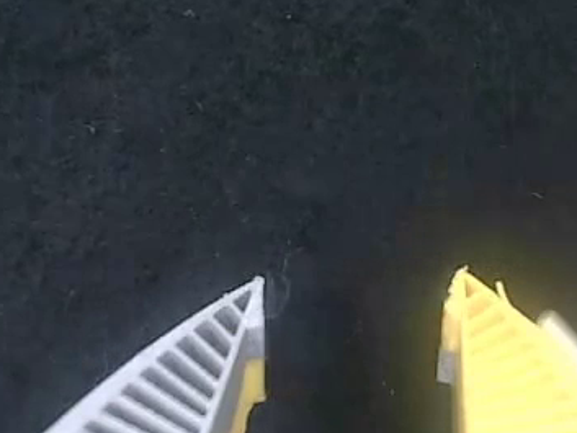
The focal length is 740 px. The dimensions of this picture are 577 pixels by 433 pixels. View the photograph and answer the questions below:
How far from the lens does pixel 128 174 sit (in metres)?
0.167

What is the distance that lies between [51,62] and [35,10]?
12mm

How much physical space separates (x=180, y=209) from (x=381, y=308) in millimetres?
51

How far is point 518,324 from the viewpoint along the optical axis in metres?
0.123

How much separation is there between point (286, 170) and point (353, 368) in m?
0.048

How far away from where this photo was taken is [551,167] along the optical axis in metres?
0.186

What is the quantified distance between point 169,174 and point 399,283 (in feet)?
0.193

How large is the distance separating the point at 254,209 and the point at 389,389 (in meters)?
0.052

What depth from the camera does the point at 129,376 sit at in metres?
0.109

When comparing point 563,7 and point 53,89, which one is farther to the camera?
point 563,7

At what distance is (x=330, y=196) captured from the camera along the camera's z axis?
174mm

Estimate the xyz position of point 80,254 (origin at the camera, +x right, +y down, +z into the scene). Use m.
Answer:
(-0.044, 0.008, 0.163)

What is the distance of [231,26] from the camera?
17.6 centimetres

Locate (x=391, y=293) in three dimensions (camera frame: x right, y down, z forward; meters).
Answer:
(0.024, 0.018, 0.173)

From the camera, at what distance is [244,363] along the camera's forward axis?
12.0 cm

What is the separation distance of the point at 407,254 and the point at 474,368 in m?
0.064

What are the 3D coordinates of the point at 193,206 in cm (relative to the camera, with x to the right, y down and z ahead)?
(-2.1, -0.2, 16.8)

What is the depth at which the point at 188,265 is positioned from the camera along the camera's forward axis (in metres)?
0.166

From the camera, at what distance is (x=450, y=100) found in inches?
7.23

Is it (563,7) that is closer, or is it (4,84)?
(4,84)

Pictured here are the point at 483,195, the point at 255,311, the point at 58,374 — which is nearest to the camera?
the point at 255,311

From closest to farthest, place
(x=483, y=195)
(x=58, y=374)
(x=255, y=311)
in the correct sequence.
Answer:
(x=255, y=311) < (x=58, y=374) < (x=483, y=195)

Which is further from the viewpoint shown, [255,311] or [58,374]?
[58,374]
